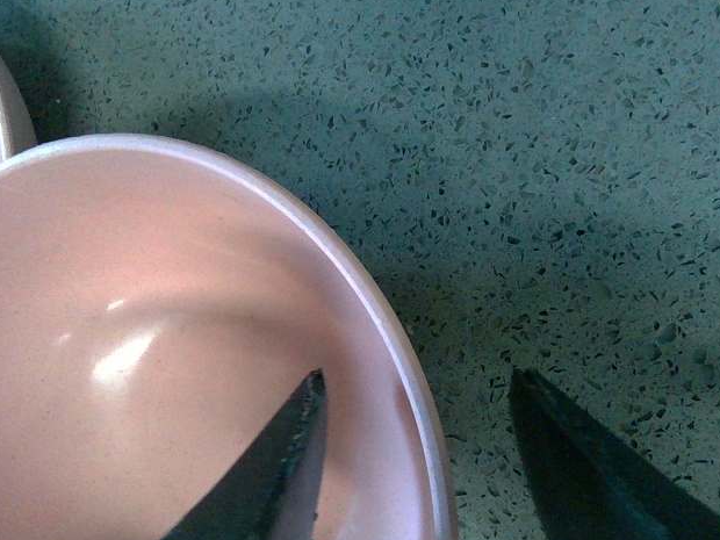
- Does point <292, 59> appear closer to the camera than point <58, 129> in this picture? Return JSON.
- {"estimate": true}
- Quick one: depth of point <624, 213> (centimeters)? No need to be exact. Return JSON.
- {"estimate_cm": 11}
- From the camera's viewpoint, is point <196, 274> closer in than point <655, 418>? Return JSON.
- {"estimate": false}
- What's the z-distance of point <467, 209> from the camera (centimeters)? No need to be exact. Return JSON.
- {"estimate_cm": 12}
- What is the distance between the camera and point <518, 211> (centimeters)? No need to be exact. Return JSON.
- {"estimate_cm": 12}
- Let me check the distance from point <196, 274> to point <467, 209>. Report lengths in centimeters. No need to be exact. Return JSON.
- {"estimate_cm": 8}
